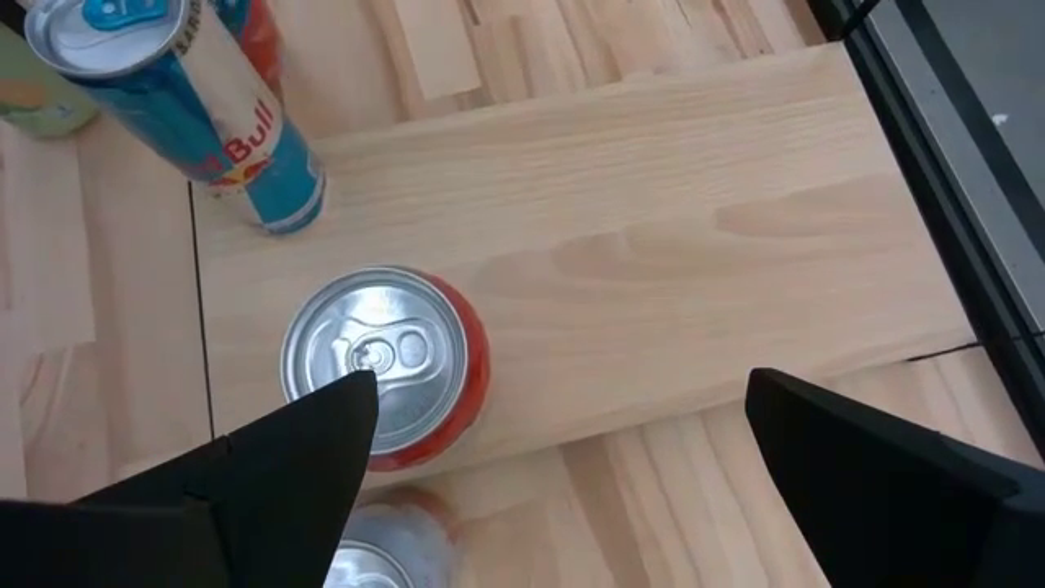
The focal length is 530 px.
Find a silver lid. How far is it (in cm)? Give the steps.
Pixel: (379, 324)
Endpoints: (304, 305), (456, 402)
Span in the image = √((456 - 304)² + (402 - 305)²) = 180 px
Real span ≈ 5.5 cm
Distance from the camera = focal length × real span / span in the image = 530 × 5.5 / 180 = 16.2 cm
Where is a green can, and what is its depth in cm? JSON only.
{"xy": [44, 105], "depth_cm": 32.4}
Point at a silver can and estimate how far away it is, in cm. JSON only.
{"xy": [397, 554], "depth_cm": 18.6}
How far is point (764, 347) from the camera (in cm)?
28.4
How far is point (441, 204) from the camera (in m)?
0.30
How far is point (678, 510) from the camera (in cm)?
30.2
